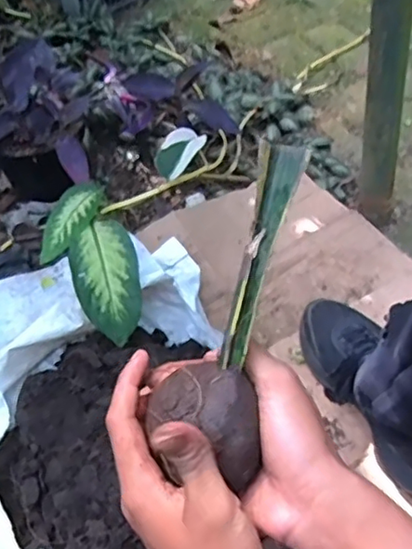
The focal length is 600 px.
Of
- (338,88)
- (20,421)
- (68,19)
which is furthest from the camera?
(68,19)

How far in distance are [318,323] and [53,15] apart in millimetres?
968

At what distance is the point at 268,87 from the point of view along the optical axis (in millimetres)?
1100

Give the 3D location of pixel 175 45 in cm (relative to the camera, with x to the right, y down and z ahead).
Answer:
(-6.4, -47.5, 124.8)

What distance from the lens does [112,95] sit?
90.6 cm

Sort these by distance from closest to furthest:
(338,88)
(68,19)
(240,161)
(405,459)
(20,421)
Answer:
(405,459) < (20,421) < (240,161) < (338,88) < (68,19)

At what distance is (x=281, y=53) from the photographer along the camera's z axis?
3.917ft

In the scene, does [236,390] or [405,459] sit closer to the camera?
[236,390]

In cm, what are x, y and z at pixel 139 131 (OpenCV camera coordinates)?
(-11.5, -24.7, 103.7)

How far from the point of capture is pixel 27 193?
0.995 metres

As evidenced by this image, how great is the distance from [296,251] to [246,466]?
57.4 cm

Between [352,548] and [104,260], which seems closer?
[352,548]

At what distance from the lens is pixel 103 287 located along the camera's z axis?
67.9cm

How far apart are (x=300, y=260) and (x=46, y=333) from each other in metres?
0.363

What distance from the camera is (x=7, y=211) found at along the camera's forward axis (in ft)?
3.232

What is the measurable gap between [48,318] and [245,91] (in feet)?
1.921

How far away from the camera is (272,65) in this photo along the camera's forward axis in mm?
1184

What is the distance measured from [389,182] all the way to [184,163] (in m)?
0.294

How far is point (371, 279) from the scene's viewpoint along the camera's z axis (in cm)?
84.4

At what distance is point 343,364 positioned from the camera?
26.87 inches

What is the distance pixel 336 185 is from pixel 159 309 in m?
0.362

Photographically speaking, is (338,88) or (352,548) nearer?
(352,548)

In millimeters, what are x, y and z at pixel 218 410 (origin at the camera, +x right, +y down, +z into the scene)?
(6, 70, 312)
